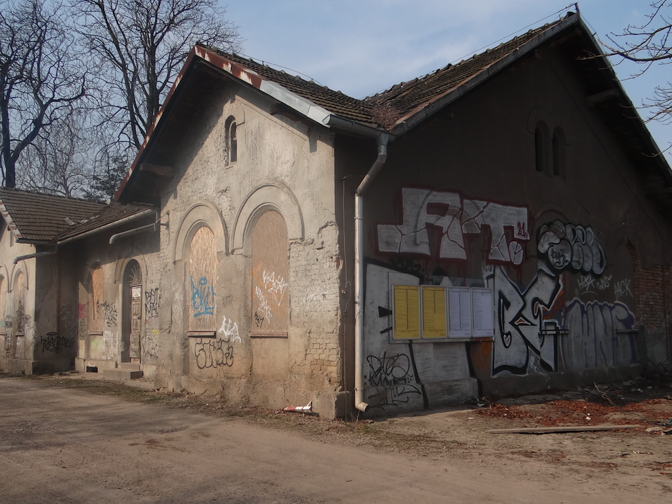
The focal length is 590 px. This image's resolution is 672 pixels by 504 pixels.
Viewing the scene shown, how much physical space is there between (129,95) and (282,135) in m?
19.3

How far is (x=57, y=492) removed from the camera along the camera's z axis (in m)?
5.47

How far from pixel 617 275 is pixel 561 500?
1061cm

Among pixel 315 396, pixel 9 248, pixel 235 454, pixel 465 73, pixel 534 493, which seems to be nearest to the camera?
pixel 534 493

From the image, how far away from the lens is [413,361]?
9326 mm

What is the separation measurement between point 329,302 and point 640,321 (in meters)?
9.88

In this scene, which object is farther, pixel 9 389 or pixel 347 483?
pixel 9 389

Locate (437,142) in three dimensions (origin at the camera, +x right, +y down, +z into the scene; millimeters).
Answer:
(1751, -1894, 10291)

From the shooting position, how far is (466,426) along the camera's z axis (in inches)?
324

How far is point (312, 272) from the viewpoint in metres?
9.13

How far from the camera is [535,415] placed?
916cm

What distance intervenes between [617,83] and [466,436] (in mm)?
10047

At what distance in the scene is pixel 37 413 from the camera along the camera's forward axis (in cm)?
1026

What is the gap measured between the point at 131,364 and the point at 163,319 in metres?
3.40

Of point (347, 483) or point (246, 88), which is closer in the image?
point (347, 483)

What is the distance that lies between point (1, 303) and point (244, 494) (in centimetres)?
1965

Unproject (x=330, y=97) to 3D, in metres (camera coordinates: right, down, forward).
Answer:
(-0.09, -2.50, 9.73)

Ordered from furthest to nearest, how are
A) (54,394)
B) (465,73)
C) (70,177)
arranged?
(70,177)
(54,394)
(465,73)

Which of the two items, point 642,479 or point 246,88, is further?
point 246,88

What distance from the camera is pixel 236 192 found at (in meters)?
11.0

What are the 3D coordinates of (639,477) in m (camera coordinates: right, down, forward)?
(2.99, 2.21, 5.73)

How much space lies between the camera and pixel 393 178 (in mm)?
9457

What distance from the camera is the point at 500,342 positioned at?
1088 cm
